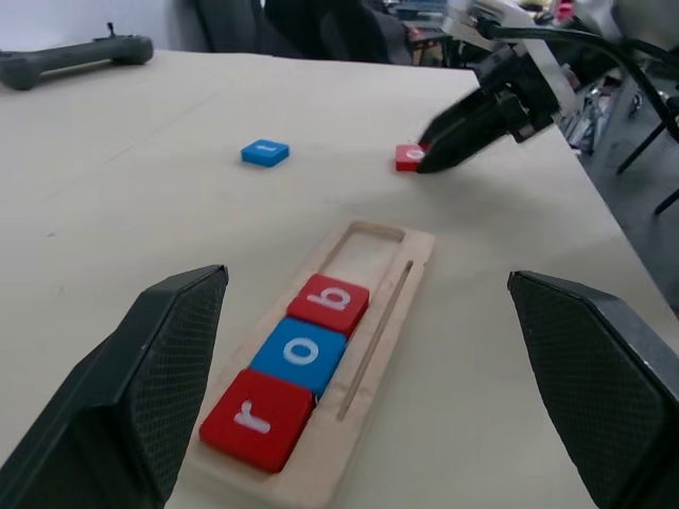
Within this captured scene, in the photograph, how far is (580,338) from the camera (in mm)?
74

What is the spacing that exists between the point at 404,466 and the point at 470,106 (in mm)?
262

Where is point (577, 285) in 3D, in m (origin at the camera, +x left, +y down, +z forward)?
(-0.047, 0.005, 0.081)

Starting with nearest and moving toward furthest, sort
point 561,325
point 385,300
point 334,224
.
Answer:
point 561,325 → point 385,300 → point 334,224

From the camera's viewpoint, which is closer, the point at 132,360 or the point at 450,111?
the point at 132,360

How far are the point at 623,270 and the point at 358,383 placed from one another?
0.616 ft

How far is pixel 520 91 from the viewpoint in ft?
0.923

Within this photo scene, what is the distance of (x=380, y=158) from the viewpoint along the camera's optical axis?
1.230 ft

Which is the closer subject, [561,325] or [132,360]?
[132,360]

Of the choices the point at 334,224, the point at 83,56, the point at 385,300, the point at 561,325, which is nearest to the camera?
the point at 561,325

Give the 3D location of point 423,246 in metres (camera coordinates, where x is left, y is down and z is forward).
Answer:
(-0.052, -0.007, 0.258)

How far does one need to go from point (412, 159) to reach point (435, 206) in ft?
0.215

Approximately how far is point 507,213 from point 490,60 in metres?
0.108

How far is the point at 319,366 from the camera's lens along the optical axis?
171 mm

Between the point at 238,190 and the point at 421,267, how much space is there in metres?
0.158

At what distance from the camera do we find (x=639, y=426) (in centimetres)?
6.2

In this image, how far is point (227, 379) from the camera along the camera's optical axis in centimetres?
17.0

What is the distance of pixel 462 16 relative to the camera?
0.855ft

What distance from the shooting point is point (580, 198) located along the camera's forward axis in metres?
0.322

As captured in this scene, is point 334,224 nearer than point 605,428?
No

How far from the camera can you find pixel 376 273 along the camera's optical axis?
236mm

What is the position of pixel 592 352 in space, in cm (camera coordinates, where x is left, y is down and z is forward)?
(-4.4, 1.6, 7.1)

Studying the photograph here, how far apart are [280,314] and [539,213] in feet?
0.681
